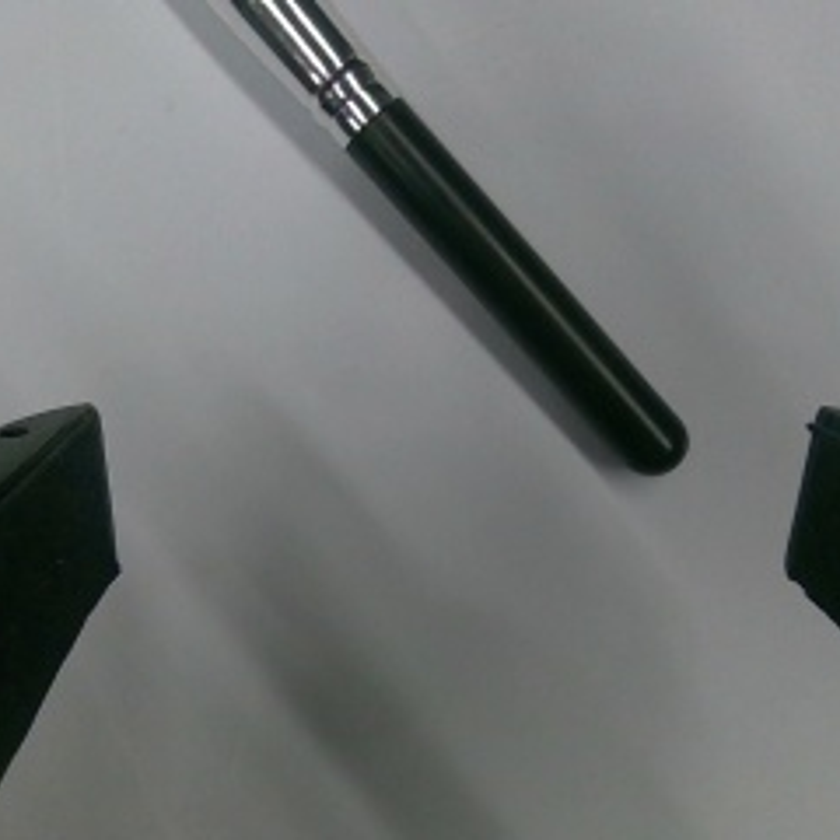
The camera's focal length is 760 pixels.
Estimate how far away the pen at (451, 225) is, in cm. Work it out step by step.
Actual size ≈ 1.1 cm
Opposite edges: (431, 244), (486, 194)
Size in pixels = √((486 − 431)² + (244 − 194)²) = 74 px
Distance = focal length × actual size ÷ size in pixels = 760 × 1.1 ÷ 74 = 11.3 cm
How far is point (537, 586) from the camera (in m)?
0.14
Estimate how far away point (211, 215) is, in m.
0.13
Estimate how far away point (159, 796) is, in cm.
13.3
